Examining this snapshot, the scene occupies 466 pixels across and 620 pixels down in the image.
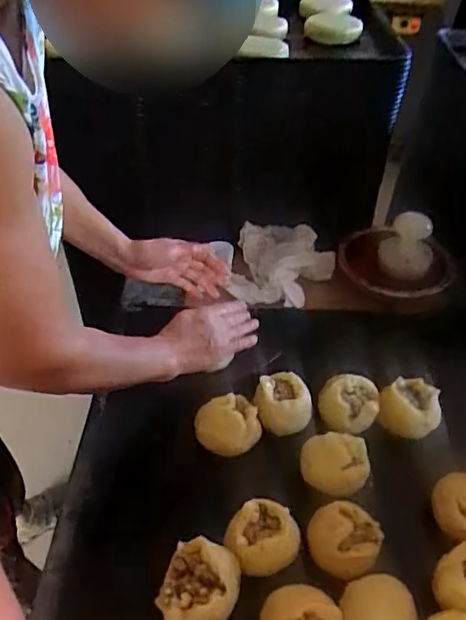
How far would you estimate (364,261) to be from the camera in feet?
3.11

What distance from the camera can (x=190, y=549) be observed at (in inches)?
22.79

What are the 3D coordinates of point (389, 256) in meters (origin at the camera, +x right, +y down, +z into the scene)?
(0.255, -0.088, 0.941)

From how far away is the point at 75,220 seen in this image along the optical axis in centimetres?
81.1

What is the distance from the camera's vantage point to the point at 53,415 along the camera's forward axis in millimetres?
1453

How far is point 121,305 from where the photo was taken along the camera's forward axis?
3.182ft

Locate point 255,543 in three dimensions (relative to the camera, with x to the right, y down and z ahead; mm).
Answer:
(23, 242, 587)

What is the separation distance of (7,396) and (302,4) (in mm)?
1073

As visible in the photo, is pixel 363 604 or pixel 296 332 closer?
pixel 363 604

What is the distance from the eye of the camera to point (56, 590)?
0.62m

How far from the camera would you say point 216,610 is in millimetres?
543

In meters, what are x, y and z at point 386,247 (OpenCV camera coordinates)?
(0.255, -0.104, 0.962)

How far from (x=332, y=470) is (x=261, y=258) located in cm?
46.7

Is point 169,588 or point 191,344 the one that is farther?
point 191,344

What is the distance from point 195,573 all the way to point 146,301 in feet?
1.62

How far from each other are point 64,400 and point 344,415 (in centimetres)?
94.2

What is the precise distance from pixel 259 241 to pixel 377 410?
415mm

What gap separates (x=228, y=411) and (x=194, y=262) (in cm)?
25.5

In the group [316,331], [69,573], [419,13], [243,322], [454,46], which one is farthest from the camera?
[419,13]

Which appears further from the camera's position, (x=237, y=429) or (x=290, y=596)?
(x=237, y=429)

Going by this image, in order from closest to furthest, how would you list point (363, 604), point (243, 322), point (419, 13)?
1. point (363, 604)
2. point (243, 322)
3. point (419, 13)

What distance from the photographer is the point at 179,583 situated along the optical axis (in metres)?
0.57

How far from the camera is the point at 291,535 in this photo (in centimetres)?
58.9
